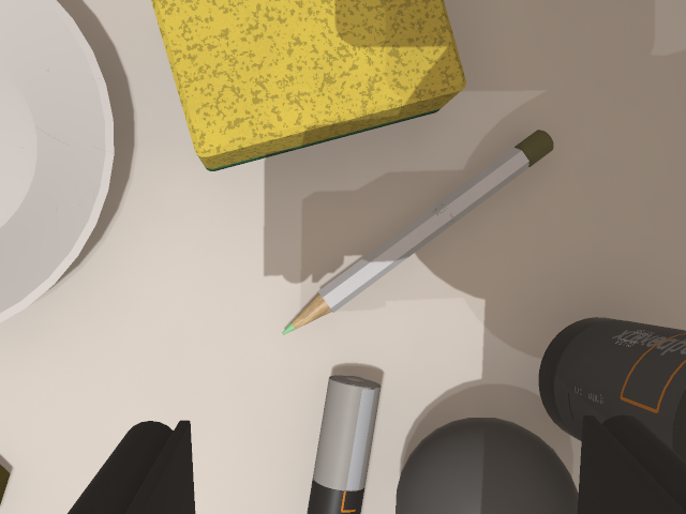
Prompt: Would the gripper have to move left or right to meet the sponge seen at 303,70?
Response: left

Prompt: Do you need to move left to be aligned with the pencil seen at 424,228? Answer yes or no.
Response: no

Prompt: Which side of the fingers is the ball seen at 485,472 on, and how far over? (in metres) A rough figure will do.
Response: right: 0.04 m

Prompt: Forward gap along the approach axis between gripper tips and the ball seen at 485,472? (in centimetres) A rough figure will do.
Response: 9 cm

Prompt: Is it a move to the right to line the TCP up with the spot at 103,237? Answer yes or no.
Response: no

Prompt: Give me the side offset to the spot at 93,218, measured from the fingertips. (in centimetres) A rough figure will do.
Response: left: 10 cm

